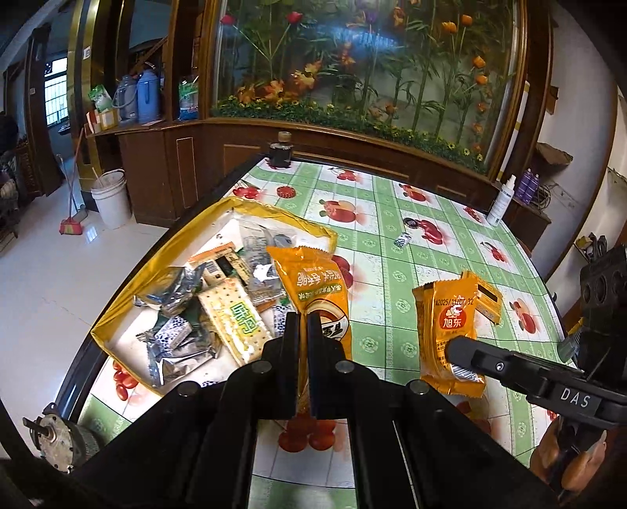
Input: Is the point at [216, 127] more than 80 in from where the picture was taken? True or false?
Output: False
Input: How far apart, point to point, are the point at [216, 127] and the point at [271, 371], in inches?
Output: 57.1 in or so.
Input: Depth estimate for the point at [276, 98], please. Measure in inches.
Output: Its depth is about 43.6 in.
Input: Which one is less deep in the scene, the point at [401, 125] or the point at [349, 364]?
Output: The nearer one is the point at [349, 364].
Input: How far back from the lens is the point at [347, 126], in inches?
Output: Estimated at 46.6 in.
Input: Please report the distance between the lens and the point at [271, 371]. Measure in inches.
Output: Approximately 3.1 in.
Input: From this vantage point, how far off is the point at [326, 464], in inches?
Output: About 6.1 in.
